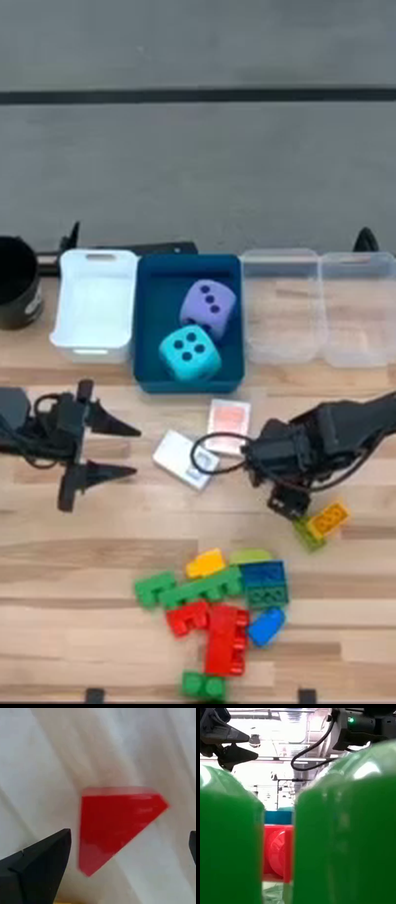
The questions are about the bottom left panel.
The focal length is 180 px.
How much higher or lower than the tool line is the red brick at pixel (114, 824), as seen by the wrist camera? Roughly is fine.
Up: 1 cm.
Range to the red brick at pixel (114, 824)? Roughly is fine.
10 cm.
Tell me the sideways distance I'd have to cover to line up with the red brick at pixel (114, 824). Roughly is fine.
Left: 1 cm.
